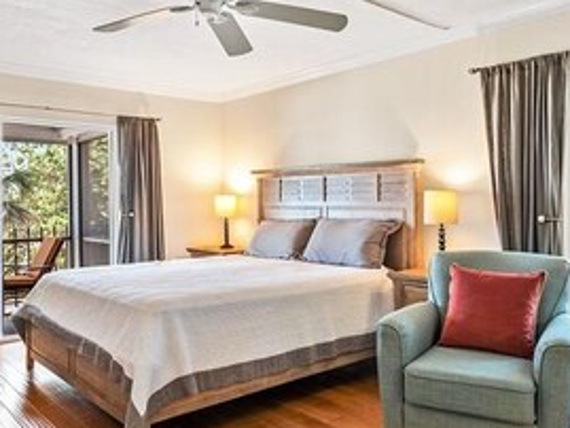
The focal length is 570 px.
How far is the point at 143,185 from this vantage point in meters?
5.74

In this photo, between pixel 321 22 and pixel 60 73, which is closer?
pixel 321 22

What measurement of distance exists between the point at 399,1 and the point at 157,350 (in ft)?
8.08

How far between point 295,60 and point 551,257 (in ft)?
9.19

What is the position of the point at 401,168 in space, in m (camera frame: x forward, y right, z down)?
(4.35, 0.93, -0.36)

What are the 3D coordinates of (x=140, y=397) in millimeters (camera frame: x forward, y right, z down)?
(2812, -664, 861)

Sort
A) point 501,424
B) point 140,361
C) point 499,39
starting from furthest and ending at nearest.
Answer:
point 499,39
point 140,361
point 501,424

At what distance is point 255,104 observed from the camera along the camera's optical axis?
6.00 m

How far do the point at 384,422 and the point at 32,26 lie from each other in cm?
343

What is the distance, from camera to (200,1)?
2698mm

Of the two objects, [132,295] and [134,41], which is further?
[134,41]

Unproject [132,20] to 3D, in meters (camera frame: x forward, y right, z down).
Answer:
(2.85, -0.73, -0.96)

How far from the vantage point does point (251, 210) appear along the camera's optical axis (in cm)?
605

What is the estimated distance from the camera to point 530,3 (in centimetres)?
339

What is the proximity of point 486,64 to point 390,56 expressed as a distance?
2.95 ft

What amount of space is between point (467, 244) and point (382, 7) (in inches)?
69.0

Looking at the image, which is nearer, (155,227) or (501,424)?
(501,424)

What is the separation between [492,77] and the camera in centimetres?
365

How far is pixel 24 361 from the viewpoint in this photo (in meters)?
4.68

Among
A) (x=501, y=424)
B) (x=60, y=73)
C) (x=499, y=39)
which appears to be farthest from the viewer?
(x=60, y=73)

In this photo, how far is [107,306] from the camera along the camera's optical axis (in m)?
3.27

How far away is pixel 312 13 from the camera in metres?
2.72

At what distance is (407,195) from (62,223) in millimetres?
4433
